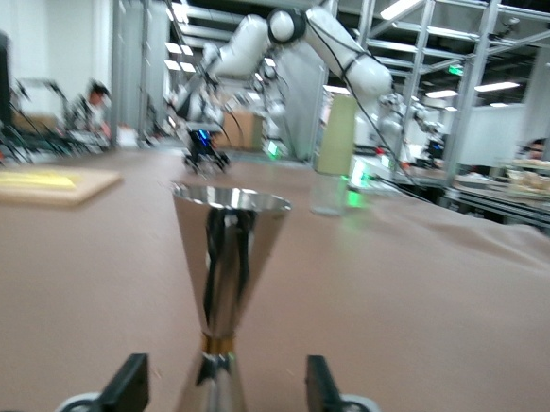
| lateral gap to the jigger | 0.2 cm to the right. |
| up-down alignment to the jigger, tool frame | 6.5 cm up. |
